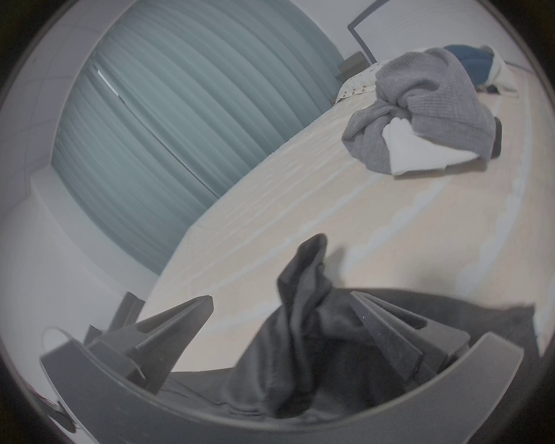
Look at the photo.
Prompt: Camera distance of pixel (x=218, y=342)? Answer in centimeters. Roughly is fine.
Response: Estimated at 14 centimeters.

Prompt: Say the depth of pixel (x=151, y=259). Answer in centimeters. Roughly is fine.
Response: It's 166 centimeters away.

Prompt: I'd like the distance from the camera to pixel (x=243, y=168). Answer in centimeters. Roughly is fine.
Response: Its depth is about 124 centimeters.

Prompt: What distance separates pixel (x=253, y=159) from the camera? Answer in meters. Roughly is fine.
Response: Roughly 1.22 meters from the viewpoint.

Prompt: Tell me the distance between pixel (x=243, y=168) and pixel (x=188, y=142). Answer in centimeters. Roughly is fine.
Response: Estimated: 54 centimeters.

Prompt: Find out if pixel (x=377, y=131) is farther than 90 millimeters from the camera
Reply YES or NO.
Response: YES.

